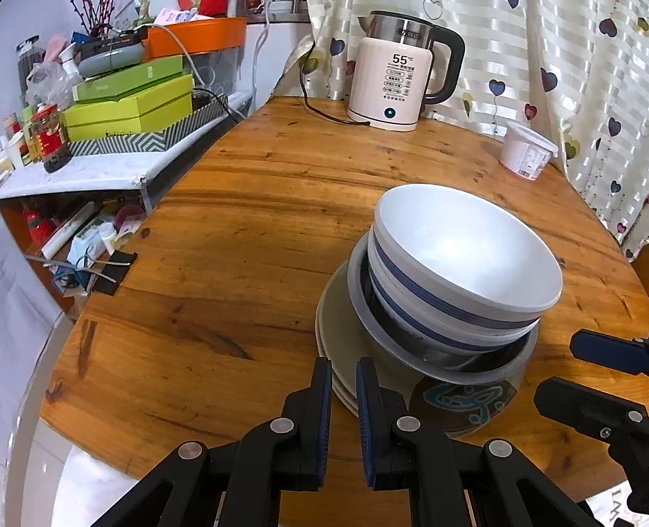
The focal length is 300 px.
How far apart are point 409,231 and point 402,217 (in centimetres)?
1.1

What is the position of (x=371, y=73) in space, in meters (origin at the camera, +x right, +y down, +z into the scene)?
(0.079, -0.349, 0.459)

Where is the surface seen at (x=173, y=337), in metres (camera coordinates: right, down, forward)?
(-0.113, 0.052, 0.196)

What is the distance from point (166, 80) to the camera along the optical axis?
408 millimetres

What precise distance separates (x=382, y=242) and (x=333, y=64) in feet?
2.14

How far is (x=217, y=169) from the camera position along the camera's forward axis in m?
0.36

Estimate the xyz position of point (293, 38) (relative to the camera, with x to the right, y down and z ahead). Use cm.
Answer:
(-8.6, -57.3, 59.3)

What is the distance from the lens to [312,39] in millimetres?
509

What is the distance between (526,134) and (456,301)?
0.51 metres

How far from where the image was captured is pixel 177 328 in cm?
20.1

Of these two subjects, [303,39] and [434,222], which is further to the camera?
[303,39]

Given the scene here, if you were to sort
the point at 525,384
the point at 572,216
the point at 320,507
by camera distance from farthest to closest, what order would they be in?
the point at 572,216 > the point at 525,384 > the point at 320,507

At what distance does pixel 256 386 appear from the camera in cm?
17.8

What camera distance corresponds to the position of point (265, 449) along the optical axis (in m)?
0.07

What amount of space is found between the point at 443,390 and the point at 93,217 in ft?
2.97

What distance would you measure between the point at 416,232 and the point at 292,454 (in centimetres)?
15.1

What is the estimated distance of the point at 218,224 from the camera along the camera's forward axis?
0.934ft

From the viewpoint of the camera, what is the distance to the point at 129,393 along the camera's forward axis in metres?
0.16

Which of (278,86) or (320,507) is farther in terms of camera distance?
(278,86)

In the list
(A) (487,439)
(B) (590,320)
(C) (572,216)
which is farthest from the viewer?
(C) (572,216)

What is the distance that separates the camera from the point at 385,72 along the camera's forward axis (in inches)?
17.56

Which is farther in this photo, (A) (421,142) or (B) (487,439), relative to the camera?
(A) (421,142)

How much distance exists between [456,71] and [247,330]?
0.60 m
